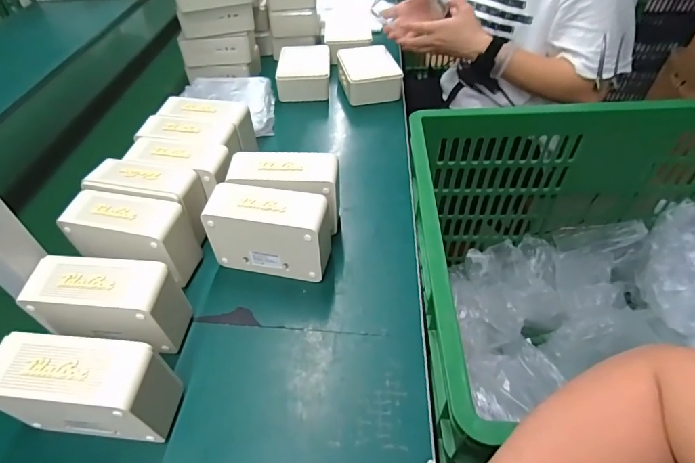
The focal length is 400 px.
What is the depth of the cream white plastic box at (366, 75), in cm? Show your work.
Opposite edges: (338, 74), (403, 74)
Physical size ≈ 13.2 cm
Size in the image = 403 − 338 = 65 px
Depth = focal length × physical size ÷ size in the image = 400 × 13.2 ÷ 65 = 81.2 cm
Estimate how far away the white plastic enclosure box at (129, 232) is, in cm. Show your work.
Opposite edges: (62, 212), (202, 256)
Physical size ≈ 17.9 cm
Size in the image = √((202 − 62)² + (256 − 212)²) = 147 px
Depth = focal length × physical size ÷ size in the image = 400 × 17.9 ÷ 147 = 48.7 cm
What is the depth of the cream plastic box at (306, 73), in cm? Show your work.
Opposite edges: (302, 45), (302, 101)
Physical size ≈ 11.5 cm
Size in the image = 101 − 45 = 56 px
Depth = focal length × physical size ÷ size in the image = 400 × 11.5 ÷ 56 = 82.1 cm
